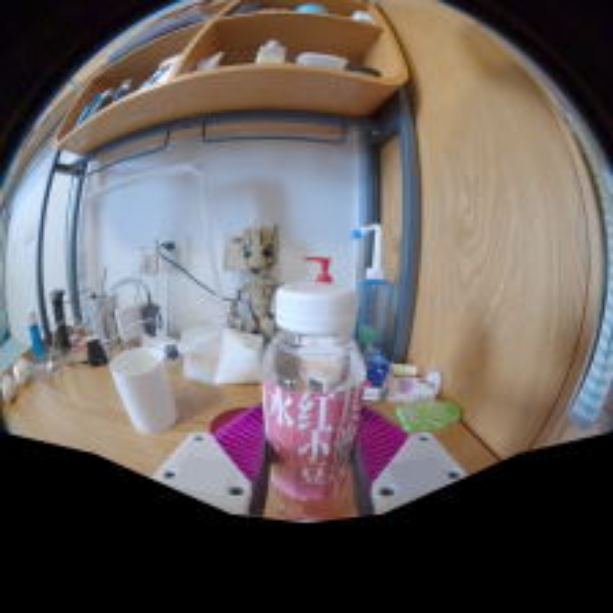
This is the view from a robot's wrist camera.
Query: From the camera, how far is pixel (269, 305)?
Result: 42.9 cm
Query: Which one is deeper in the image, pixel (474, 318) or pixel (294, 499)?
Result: Pixel (474, 318)
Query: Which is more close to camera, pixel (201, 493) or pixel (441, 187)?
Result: Pixel (201, 493)
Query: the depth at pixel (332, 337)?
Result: 9.7 cm
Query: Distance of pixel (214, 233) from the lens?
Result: 50.7 cm
